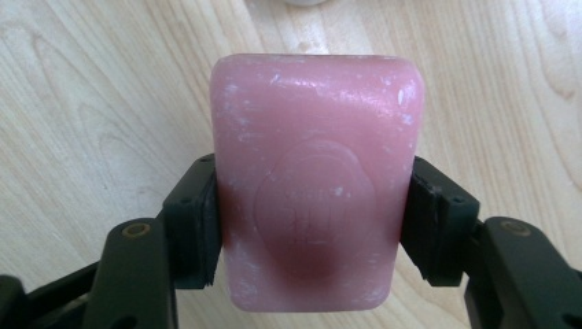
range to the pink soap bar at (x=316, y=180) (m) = 0.069
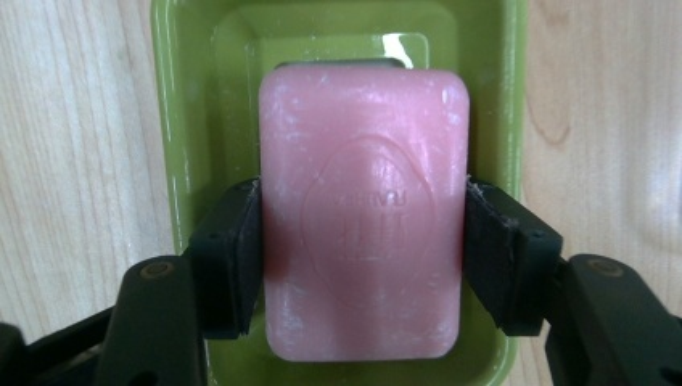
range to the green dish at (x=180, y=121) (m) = 0.085
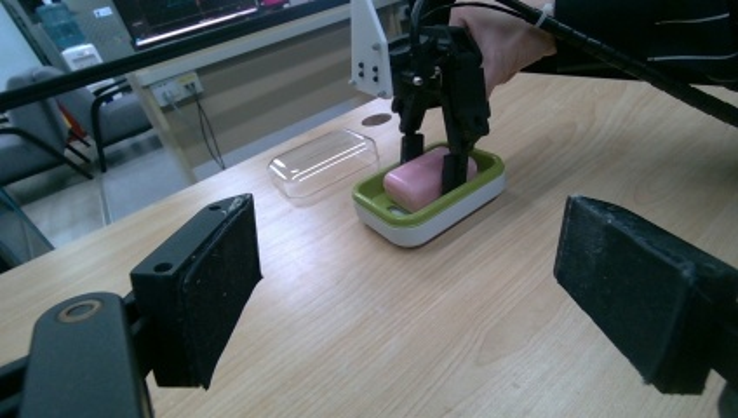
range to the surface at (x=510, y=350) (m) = 0.232
